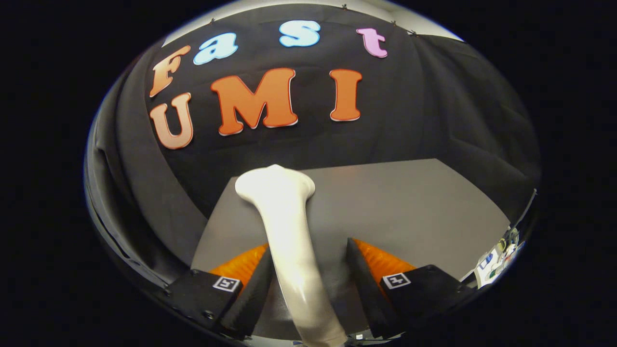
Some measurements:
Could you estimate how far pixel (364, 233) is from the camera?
~18.0 cm.

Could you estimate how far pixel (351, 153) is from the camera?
~87.0 cm.

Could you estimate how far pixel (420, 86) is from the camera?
~64.9 cm.

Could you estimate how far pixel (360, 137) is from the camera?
~81.3 cm.

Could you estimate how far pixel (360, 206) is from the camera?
~22.5 cm.

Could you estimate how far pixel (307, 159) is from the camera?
~83.4 cm.

